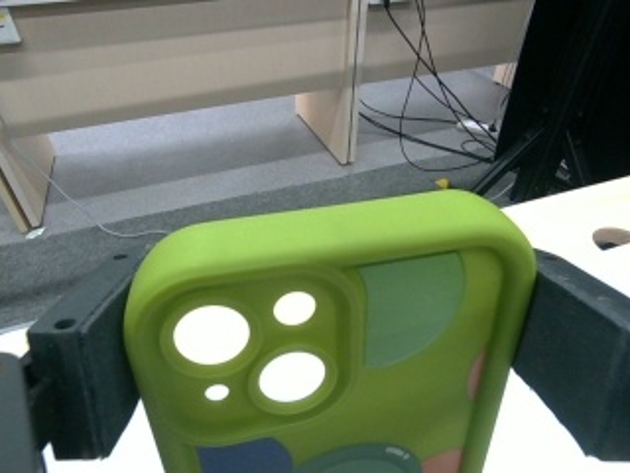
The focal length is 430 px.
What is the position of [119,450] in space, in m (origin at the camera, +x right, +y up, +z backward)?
(-0.106, -0.116, -0.223)

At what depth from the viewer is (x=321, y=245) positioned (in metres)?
0.069

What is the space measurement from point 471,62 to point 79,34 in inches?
53.76

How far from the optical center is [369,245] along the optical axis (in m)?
0.070

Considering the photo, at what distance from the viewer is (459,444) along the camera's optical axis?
0.096 m

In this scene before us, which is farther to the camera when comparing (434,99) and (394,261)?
(434,99)

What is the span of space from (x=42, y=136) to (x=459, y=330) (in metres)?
2.023

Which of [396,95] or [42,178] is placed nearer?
[42,178]

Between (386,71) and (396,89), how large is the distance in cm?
70.3

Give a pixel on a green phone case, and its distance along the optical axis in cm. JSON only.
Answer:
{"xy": [333, 334], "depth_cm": 7.6}

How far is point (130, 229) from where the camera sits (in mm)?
1439

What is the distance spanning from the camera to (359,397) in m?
0.082

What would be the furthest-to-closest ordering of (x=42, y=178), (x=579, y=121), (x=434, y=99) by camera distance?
(x=434, y=99) → (x=42, y=178) → (x=579, y=121)

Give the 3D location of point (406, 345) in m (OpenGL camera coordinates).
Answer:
(0.017, -0.020, -0.079)

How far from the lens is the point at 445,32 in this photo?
155.0cm

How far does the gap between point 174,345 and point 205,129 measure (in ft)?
6.911

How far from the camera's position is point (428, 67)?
161.5cm

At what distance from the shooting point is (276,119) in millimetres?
2128
